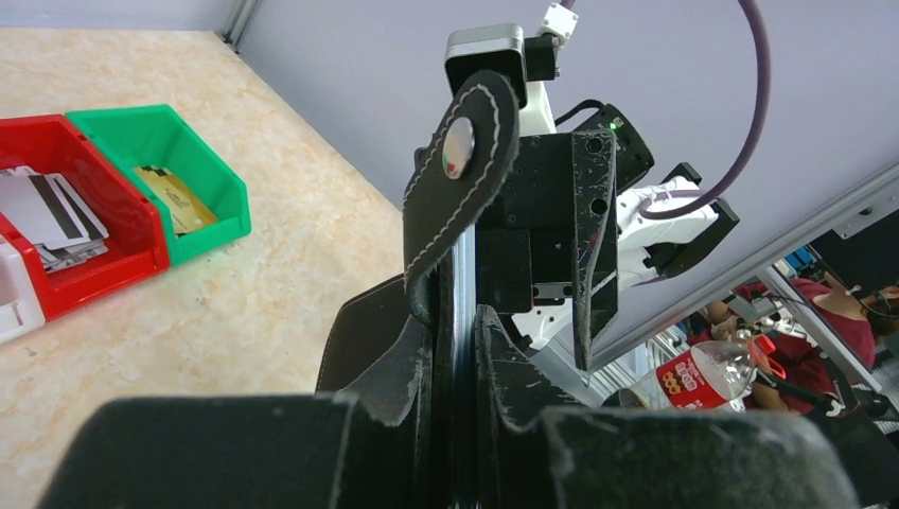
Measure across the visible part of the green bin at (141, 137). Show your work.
True span ≈ 18.4 cm
Opposite edges: (126, 108), (222, 244)
Span in pixels = √((222 − 126)² + (244 − 108)²) = 166 px
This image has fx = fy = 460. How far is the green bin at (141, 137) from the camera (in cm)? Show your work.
Depth = focal length × true span ÷ span in pixels = 460 × 18.4 ÷ 166 = 51.0 cm
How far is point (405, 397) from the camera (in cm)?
7.7
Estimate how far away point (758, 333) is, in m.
1.049
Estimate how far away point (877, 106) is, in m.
0.679
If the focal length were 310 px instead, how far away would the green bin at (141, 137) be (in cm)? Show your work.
Depth = focal length × true span ÷ span in pixels = 310 × 18.4 ÷ 166 = 34.4 cm
